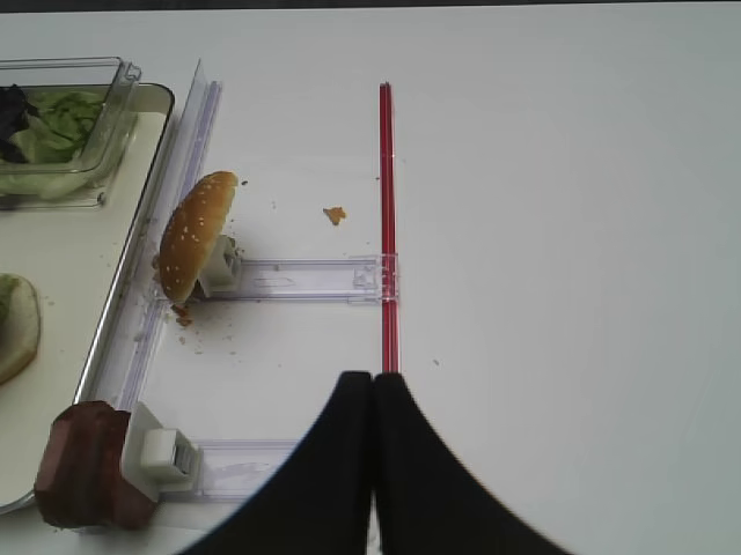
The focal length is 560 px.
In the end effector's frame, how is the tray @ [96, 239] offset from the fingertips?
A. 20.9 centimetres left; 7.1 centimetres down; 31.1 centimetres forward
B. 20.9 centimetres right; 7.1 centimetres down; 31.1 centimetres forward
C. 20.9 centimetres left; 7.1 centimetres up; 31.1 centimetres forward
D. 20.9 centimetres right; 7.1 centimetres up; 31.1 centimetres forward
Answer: A
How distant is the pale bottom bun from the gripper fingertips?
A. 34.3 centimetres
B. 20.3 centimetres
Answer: A
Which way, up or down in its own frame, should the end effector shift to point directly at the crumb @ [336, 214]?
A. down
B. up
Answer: A
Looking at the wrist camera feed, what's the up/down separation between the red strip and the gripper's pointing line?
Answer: 1.1 centimetres up.
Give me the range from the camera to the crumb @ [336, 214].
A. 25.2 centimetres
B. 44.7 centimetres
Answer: B
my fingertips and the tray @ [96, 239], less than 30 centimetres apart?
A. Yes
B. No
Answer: B
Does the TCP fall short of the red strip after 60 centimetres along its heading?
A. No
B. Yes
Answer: A
